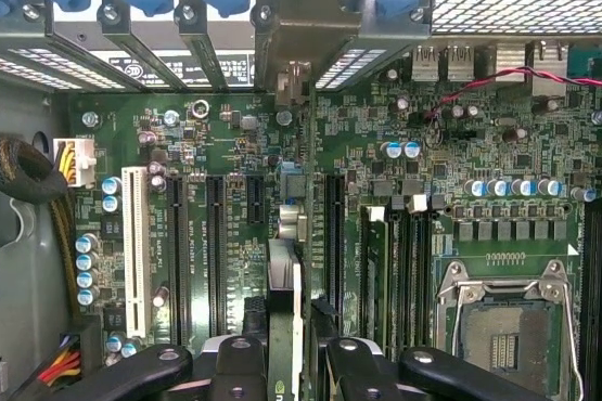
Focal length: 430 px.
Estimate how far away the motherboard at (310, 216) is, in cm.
23.2
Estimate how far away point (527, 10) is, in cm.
15.6
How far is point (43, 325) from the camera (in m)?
0.203
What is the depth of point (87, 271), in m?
0.219
